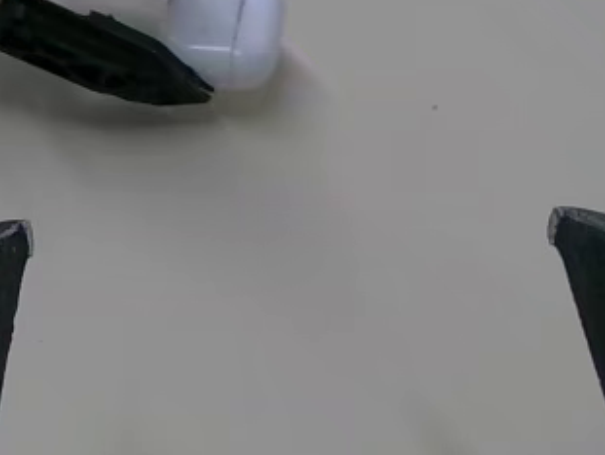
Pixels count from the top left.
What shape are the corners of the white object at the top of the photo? Rounded
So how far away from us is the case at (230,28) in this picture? Roughly 26.6cm.
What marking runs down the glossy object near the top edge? A thin dark line or seam
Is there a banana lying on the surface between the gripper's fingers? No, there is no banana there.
